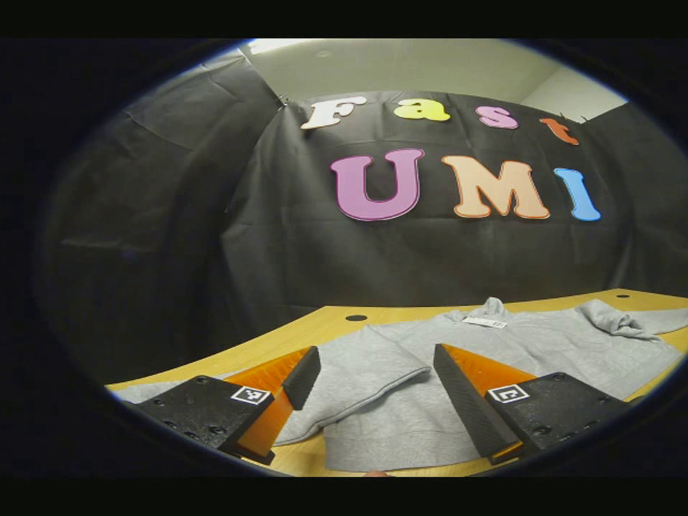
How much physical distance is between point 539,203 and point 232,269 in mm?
1057

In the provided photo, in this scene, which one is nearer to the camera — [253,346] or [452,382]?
[452,382]

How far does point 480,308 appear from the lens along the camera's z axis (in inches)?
16.60

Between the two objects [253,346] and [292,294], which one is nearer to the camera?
[253,346]

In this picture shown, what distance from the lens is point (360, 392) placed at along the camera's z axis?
0.555 feet

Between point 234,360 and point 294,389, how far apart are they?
22.7 centimetres

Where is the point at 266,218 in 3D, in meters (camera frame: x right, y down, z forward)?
(-0.254, -0.143, 0.710)

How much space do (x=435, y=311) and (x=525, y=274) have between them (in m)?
0.333

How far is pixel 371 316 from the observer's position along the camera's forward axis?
0.545 metres

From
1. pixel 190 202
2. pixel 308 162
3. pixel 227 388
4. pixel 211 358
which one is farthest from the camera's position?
pixel 308 162

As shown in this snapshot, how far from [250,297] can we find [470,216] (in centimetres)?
73.7

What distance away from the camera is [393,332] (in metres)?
0.366

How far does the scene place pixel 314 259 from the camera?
687mm

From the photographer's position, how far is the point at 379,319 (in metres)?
0.520

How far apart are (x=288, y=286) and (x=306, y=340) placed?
1.160 feet

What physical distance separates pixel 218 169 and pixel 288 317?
1.896 ft

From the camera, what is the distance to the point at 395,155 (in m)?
0.650

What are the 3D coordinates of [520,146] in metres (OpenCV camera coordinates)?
(0.656, -0.507, 0.585)

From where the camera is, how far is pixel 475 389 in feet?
0.233

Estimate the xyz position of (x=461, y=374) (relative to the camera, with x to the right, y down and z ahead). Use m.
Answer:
(0.056, 0.066, 0.089)

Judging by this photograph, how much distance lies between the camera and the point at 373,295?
2.112 feet

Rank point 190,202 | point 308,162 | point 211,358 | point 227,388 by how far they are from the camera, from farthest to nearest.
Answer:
point 308,162 → point 190,202 → point 211,358 → point 227,388

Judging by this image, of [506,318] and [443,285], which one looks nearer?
[506,318]
